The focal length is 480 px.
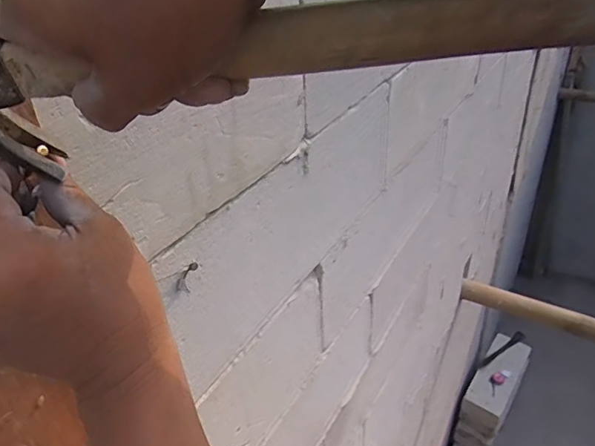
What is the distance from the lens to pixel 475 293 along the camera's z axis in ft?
6.67

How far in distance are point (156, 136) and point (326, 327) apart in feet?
1.74

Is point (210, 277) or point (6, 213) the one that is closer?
point (6, 213)

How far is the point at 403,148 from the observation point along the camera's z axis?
0.93 metres

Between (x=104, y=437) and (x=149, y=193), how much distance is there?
199 mm

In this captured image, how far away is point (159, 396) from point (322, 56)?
18.4 centimetres

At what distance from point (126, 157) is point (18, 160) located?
0.12 m

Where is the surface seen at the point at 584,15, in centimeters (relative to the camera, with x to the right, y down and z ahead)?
(12.3, -8.9, 21.6)

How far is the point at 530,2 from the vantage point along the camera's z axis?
0.21 meters

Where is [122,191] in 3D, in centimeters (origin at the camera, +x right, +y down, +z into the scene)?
(-13.6, -2.4, 36.1)

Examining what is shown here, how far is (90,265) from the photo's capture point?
8.97 inches

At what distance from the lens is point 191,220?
0.44 metres

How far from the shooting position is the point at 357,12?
0.20 meters

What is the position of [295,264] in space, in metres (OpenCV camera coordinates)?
(-0.004, 0.056, 0.661)

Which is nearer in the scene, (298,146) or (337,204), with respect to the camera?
(298,146)

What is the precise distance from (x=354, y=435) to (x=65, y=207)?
1.10 m

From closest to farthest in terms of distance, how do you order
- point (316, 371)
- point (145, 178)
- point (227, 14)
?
point (227, 14)
point (145, 178)
point (316, 371)

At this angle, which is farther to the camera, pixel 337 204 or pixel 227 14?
pixel 337 204

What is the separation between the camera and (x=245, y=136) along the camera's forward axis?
0.48 metres

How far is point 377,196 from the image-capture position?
0.88m

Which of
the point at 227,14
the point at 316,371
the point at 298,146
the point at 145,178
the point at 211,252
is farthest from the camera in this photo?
the point at 316,371

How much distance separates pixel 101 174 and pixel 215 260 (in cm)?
18.2

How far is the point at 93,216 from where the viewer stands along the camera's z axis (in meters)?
0.25
